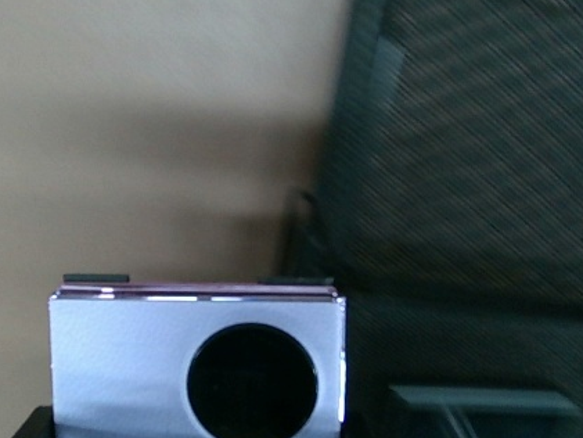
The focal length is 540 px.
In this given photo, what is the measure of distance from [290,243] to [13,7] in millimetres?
211

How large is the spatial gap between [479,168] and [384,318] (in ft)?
0.363

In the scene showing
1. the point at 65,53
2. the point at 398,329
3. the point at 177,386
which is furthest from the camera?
the point at 398,329

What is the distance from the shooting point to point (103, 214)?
324mm

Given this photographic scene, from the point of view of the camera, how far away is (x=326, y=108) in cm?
32.0

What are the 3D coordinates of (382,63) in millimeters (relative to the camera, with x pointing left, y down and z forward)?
(-34, -58, 206)

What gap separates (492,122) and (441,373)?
167mm

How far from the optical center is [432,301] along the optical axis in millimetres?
356

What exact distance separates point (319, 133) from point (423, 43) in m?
0.076

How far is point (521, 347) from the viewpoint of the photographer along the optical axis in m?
0.370

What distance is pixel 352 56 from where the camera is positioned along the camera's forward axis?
0.314 metres

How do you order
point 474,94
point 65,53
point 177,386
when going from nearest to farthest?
point 177,386 < point 65,53 < point 474,94

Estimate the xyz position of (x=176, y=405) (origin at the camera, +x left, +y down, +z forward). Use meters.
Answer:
(0.028, 0.046, 0.128)

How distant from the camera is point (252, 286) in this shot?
0.137 m

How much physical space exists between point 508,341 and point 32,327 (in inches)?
12.50

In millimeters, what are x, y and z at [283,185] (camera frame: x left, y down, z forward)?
(6, -21, 330)

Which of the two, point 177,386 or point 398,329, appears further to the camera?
point 398,329

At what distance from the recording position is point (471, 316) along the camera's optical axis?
1.185ft

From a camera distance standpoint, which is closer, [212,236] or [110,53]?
[110,53]

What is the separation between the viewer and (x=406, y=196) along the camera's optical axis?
337 mm

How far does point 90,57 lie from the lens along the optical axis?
29.9 cm

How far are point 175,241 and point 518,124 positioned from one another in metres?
0.219

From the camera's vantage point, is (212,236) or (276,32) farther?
(212,236)
